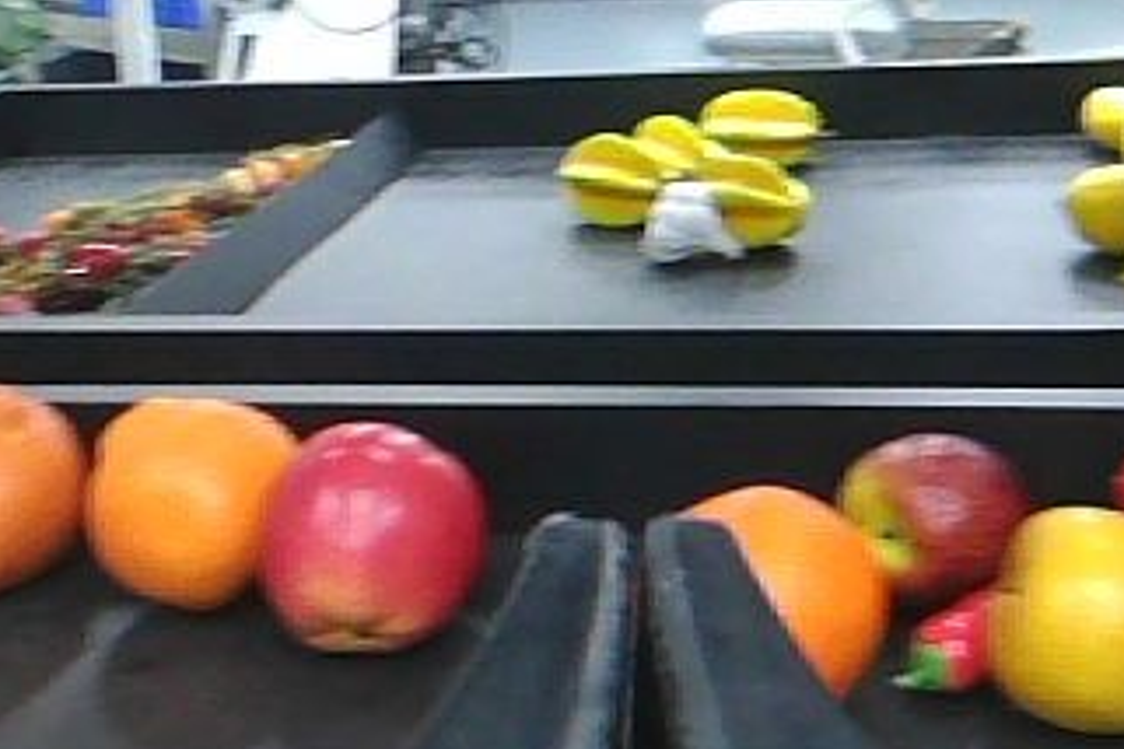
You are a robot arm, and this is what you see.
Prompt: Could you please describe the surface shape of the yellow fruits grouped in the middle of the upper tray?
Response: Ridged, with raised ribs

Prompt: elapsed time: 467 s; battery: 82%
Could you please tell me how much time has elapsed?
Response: 467 s

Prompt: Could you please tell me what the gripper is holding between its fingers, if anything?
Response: Nothing

Prompt: Does the red apple at (365, 533) measure less than 200 millimetres from side to side? Write 1 for yes and 0 for no.
Response: 1

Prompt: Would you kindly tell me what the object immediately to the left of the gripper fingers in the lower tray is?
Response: It is a red apple.

